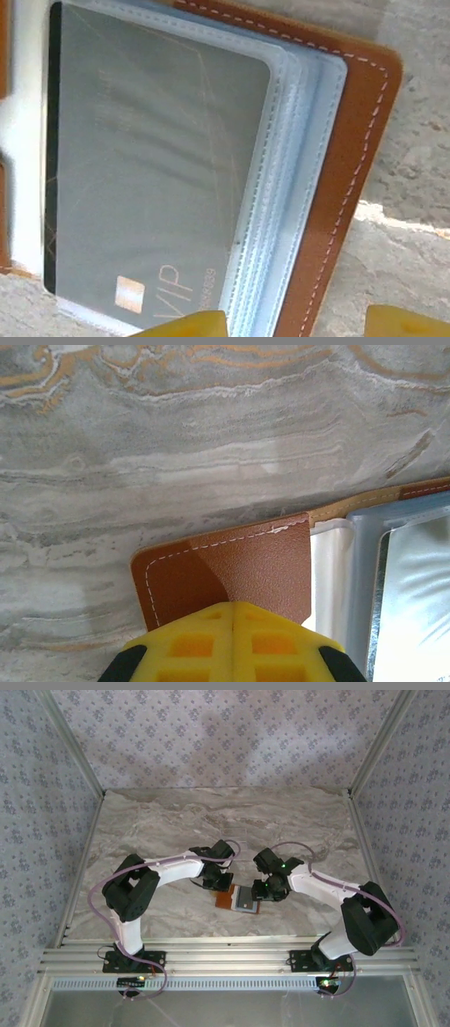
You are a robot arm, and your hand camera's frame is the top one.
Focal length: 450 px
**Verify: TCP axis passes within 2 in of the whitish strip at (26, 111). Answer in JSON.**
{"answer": false}

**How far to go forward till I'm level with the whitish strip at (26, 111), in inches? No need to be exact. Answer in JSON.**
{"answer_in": 2}

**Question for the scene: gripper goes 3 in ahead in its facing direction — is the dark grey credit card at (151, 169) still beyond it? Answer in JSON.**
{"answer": false}

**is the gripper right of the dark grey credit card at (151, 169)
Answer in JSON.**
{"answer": true}

